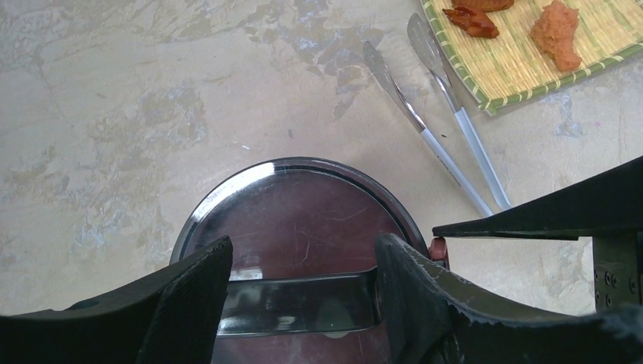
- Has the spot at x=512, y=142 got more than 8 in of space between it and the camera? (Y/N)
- Y
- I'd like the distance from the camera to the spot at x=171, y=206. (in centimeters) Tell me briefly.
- Measured from the camera, the spot at x=171, y=206 is 36.8 cm away.
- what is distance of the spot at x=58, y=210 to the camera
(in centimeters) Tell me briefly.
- The z-distance from the camera to the spot at x=58, y=210 is 37.7 cm.
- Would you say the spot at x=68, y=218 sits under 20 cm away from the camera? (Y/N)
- N
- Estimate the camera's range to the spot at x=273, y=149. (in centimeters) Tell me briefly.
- The distance between the lens and the spot at x=273, y=149 is 36.7 cm.
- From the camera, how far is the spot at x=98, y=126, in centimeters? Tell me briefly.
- In camera coordinates, the spot at x=98, y=126 has a depth of 38.5 cm.
